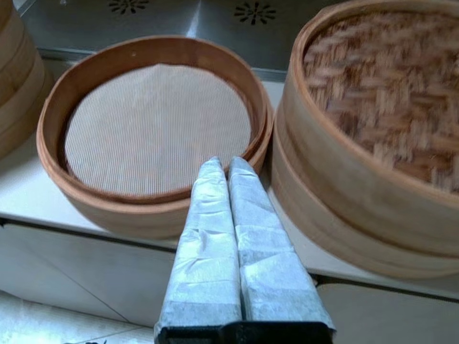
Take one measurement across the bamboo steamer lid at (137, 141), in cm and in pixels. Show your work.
Actual size ~ 26.1 cm
Opposite edges: (67, 197), (240, 59)
Size in the image = sqrt((240 - 67)**2 + (197 - 59)**2) = 221 px
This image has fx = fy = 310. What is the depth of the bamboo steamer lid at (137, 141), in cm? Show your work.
Depth = focal length * actual size / size in the image = 310 * 26.1 / 221 = 36.6 cm
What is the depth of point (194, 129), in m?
0.37
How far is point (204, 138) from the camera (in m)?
0.36
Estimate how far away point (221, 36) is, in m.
0.53
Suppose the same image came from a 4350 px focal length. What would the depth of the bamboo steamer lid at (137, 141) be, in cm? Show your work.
Depth = focal length * actual size / size in the image = 4350 * 26.1 / 221 = 513.7 cm
